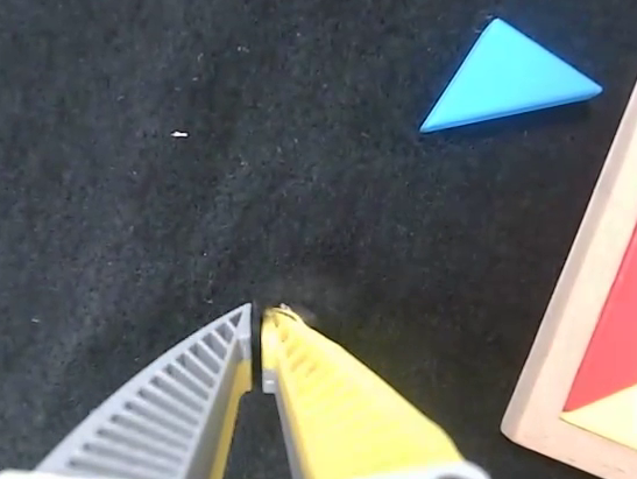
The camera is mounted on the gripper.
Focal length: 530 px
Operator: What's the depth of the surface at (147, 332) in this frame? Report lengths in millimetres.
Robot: 142 millimeters.
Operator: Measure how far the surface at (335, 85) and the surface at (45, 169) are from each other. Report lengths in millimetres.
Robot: 83 millimeters.
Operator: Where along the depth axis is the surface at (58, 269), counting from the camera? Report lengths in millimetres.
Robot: 141 millimeters.
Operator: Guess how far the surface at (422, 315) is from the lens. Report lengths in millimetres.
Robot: 147 millimeters.
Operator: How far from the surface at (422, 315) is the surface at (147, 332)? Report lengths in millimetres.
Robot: 75 millimeters.
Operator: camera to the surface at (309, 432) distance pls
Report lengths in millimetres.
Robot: 92 millimeters.
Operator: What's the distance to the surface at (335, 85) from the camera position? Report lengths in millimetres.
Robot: 148 millimeters.
